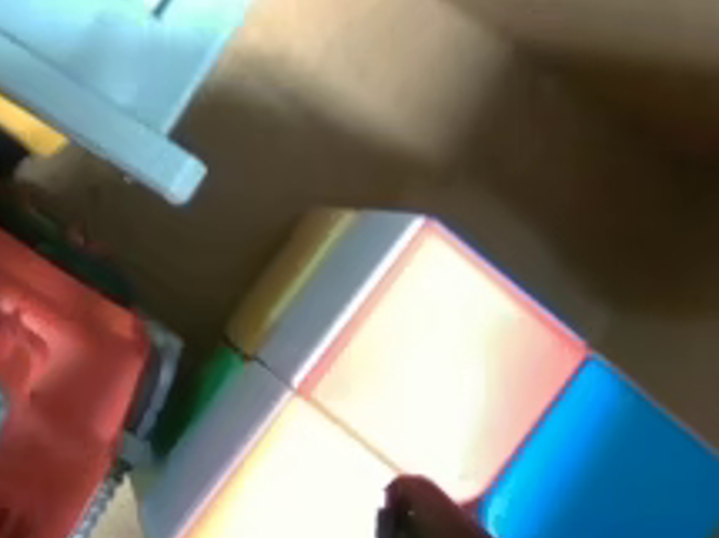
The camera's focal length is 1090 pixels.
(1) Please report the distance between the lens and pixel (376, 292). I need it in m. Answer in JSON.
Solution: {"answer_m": 0.123}
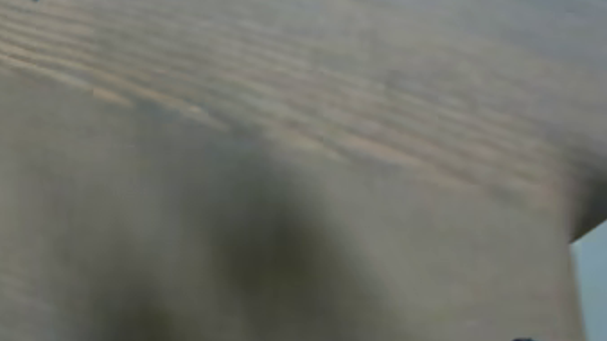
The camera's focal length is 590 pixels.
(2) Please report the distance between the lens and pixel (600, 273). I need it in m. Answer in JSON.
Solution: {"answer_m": 0.338}
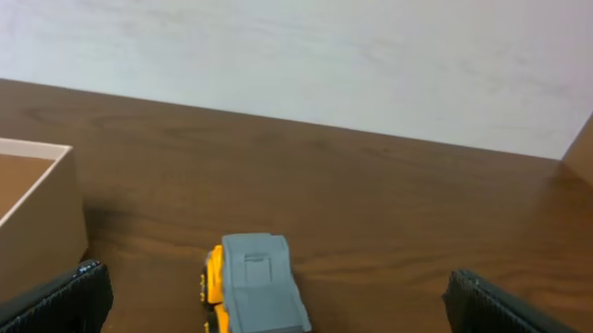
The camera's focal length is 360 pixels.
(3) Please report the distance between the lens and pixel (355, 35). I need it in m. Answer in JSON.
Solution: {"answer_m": 0.555}
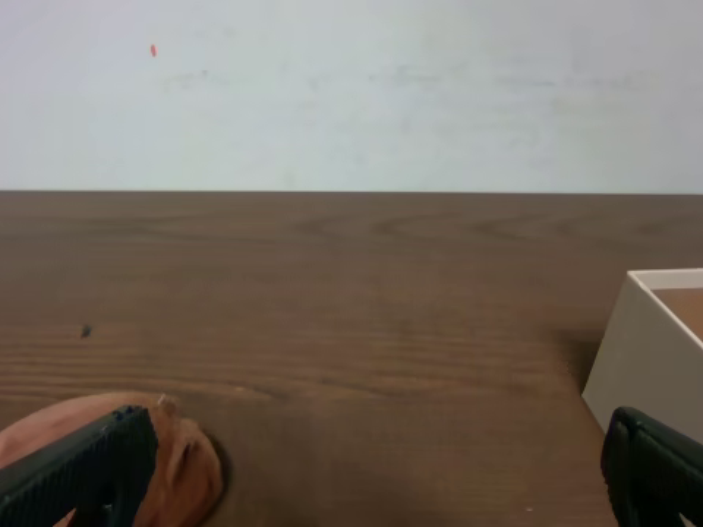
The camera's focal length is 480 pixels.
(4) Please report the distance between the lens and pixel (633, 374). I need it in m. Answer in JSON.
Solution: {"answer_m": 0.263}
